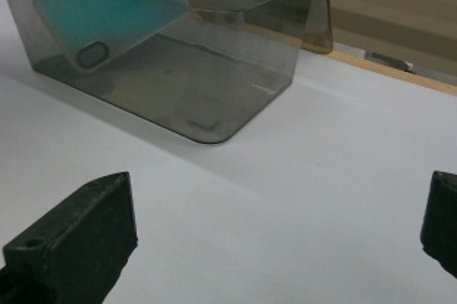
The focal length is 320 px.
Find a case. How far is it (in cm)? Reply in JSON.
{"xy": [109, 16], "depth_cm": 21.9}
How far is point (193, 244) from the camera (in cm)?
17.6
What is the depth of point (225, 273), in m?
0.164
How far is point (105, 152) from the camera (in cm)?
22.6
